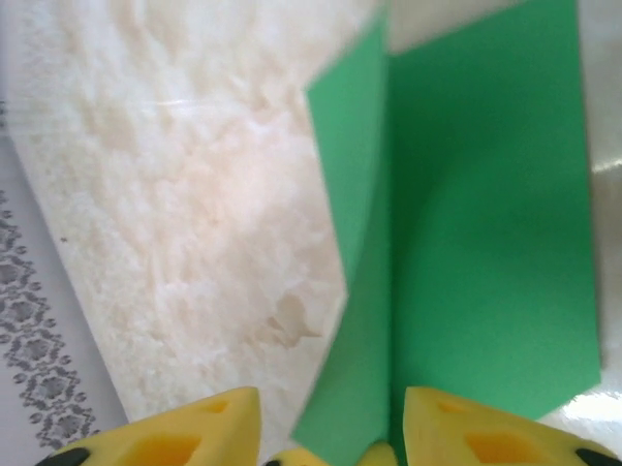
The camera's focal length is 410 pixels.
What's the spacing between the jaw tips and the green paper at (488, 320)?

About 0.066 m.

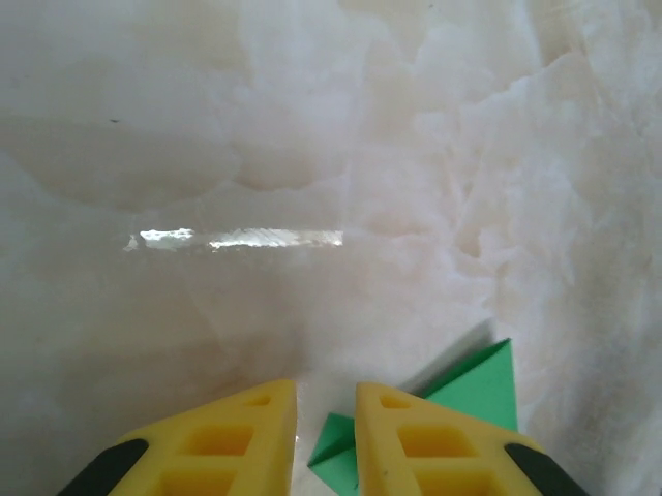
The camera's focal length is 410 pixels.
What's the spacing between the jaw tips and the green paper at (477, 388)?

About 0.062 m.

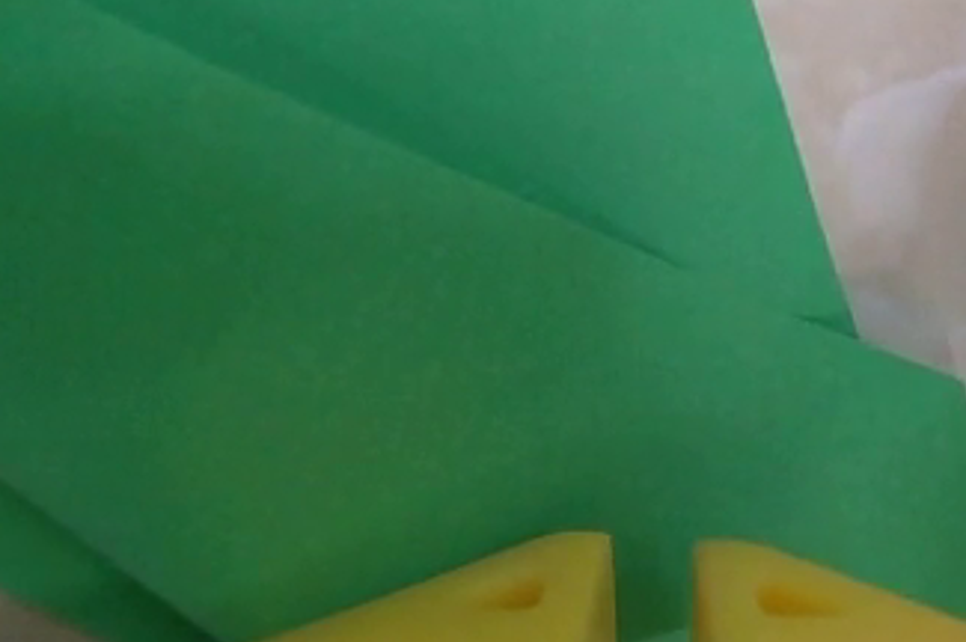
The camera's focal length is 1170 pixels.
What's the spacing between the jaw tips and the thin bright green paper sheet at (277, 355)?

About 0.038 m.

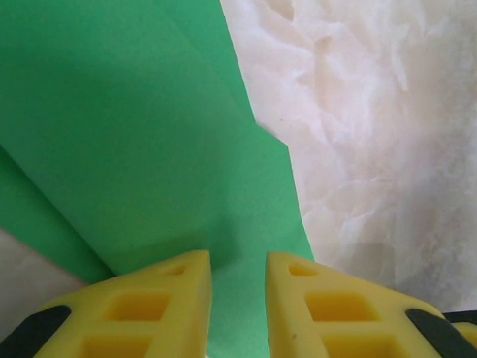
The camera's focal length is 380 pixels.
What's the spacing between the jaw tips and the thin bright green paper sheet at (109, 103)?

About 0.051 m.

